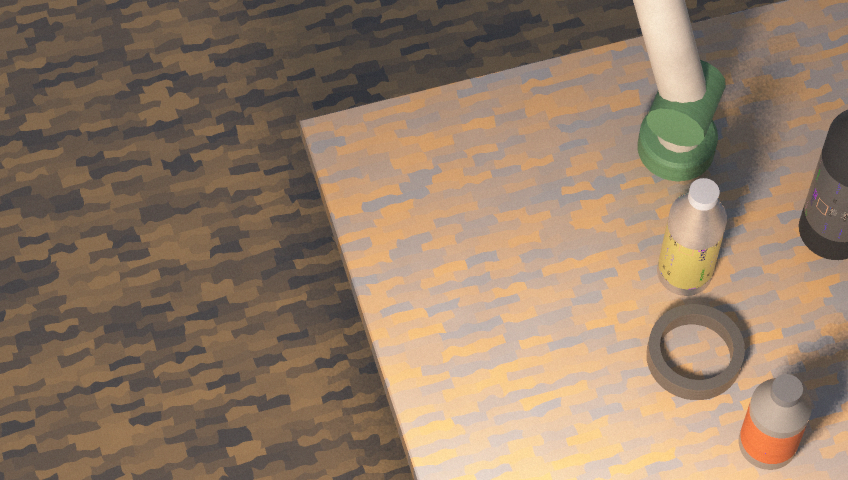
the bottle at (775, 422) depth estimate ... 7.6 feet
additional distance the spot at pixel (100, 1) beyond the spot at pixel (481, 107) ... 2.7 feet
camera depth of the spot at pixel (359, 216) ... 8.3 feet
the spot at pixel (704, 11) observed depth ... 11.3 feet
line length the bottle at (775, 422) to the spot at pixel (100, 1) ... 4.8 feet
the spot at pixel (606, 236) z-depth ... 8.3 feet
